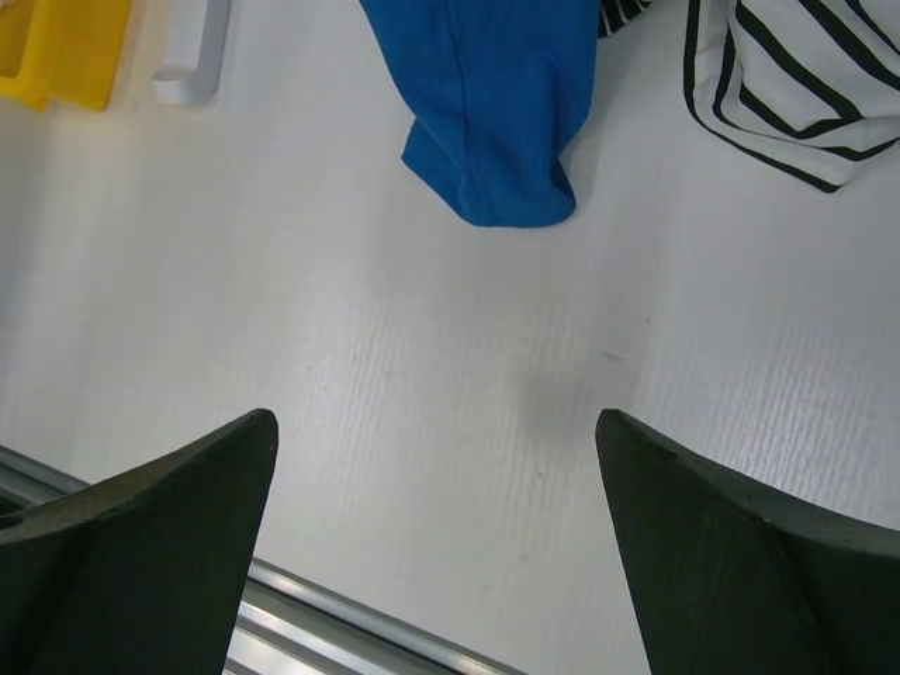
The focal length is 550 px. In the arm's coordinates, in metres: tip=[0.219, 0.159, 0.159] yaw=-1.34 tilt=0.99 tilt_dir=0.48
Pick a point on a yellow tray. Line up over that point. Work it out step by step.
Yellow tray: at (61, 45)
Going straight down, the gripper lands at: (539, 400)
Gap right in the picture ~ -0.301 m
Gap up in the picture ~ 0.226 m
Picture right, in the arm's axes = (cos(yaw), sin(yaw)) = (cos(-1.34), sin(-1.34)) = (0.229, -0.973)
Picture up, in the arm's axes = (-sin(yaw), cos(yaw)) = (0.973, 0.229)
Move = gap right * picture right + gap up * picture up = -0.301 * (0.229, -0.973) + 0.226 * (0.973, 0.229) = (0.151, 0.345) m
Goal = tip + move = (0.219, 0.159) + (0.151, 0.345) = (0.370, 0.504) m
Distance to move = sqrt(0.151**2 + 0.345**2) = 0.377 m
Lined up before moving (within 0.02 m)? 0.377 >= 0.02, so no
